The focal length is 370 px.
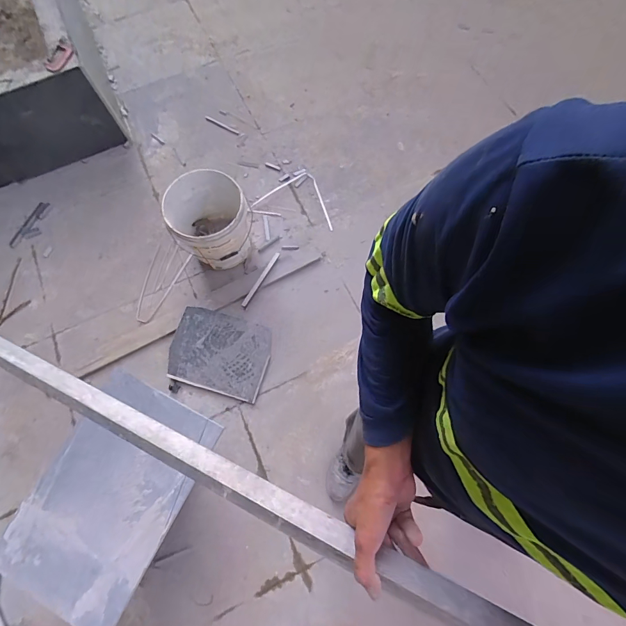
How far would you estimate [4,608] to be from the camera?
4.223ft

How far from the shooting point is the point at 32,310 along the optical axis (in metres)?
1.68

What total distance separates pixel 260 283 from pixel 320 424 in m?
0.65

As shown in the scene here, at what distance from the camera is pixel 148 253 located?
1.69m

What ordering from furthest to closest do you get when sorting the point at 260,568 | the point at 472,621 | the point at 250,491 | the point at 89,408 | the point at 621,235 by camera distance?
the point at 260,568 > the point at 89,408 > the point at 250,491 > the point at 472,621 > the point at 621,235

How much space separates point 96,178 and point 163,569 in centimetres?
179.6

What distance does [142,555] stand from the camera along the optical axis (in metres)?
0.99

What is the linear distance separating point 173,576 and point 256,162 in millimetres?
1818

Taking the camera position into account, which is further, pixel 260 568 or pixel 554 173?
pixel 260 568

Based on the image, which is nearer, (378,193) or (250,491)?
(250,491)

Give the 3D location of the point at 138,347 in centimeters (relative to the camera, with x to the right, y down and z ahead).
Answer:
(-73.4, 14.4, 153.9)

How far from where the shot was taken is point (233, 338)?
154.7 centimetres

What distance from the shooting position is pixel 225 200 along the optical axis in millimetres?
1596

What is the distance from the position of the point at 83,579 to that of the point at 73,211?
1.58 meters

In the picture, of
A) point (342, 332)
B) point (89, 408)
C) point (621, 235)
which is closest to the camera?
point (621, 235)

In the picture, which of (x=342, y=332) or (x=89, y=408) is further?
(x=342, y=332)

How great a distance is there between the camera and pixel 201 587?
1287 mm

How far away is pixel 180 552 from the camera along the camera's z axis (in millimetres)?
1319

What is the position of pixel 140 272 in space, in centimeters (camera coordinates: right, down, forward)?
(-78.9, -18.6, 167.3)

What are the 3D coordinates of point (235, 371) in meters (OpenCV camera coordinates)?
(-0.320, 0.241, 1.503)

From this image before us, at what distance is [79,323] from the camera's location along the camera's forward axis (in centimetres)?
166.8

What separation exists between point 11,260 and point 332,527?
2048mm

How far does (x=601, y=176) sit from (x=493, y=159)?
50 millimetres
